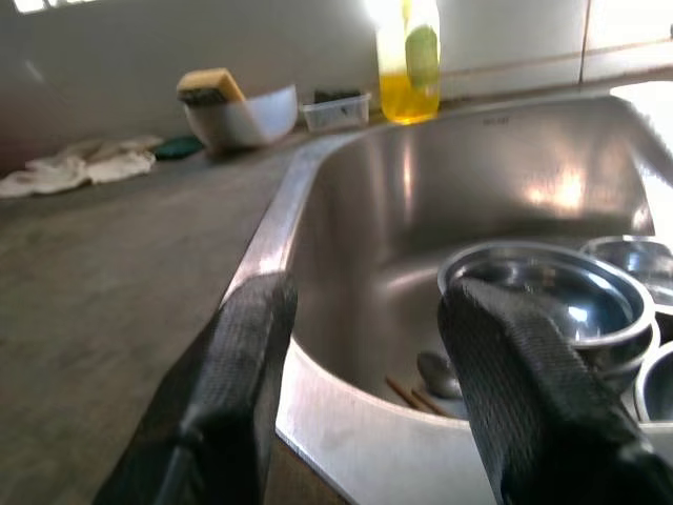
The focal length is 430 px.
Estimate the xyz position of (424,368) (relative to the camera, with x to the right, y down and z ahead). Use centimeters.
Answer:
(8.2, 11.3, 41.4)

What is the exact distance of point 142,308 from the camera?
0.722ft

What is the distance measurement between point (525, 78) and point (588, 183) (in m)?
0.16

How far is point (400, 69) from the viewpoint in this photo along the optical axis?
486 mm

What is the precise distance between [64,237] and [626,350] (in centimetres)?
43.7

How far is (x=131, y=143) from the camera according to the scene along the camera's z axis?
0.56 meters

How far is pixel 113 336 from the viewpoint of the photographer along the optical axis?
0.20 meters

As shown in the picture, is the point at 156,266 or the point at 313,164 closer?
the point at 156,266

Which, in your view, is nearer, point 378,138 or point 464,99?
point 378,138

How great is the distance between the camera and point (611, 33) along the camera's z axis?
1.709 ft

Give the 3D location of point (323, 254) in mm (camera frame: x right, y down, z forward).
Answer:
(-12, 2, 336)

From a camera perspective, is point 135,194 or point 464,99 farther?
point 464,99

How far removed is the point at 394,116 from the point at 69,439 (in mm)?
467

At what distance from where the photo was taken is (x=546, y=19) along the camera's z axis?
20.28 inches

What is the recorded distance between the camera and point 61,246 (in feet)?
1.06

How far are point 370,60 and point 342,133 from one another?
122 millimetres

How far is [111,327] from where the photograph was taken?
20.8 centimetres
